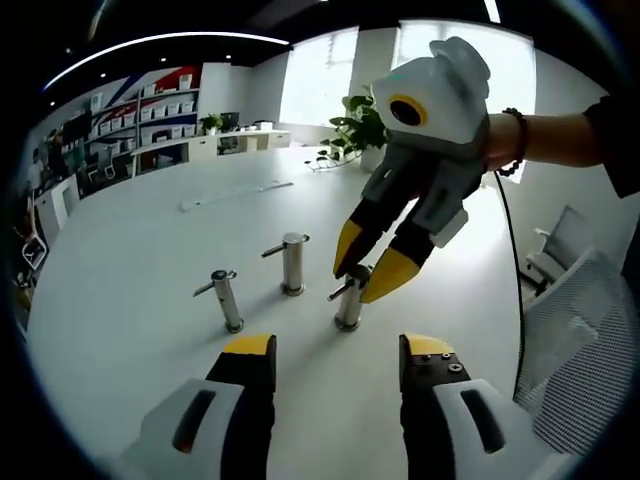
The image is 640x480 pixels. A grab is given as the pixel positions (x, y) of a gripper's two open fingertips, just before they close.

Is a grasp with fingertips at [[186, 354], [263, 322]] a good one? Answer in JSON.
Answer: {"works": false, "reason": "misses"}

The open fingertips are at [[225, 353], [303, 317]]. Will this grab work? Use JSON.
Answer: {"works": false, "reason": "misses"}

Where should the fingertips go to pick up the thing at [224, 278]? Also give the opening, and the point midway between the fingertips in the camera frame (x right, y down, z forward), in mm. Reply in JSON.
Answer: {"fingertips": [[181, 316], [263, 296]], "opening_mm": 75, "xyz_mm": [-89, 51, 149]}

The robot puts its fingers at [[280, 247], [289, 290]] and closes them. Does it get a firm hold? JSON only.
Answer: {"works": true}

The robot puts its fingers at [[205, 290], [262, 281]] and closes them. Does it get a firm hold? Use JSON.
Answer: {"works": false, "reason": "finger_hits_object"}

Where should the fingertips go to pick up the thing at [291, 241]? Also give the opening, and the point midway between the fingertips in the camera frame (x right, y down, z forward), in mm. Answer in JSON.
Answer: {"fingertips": [[267, 261], [312, 274]], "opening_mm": 48, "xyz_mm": [-41, 24, 201]}

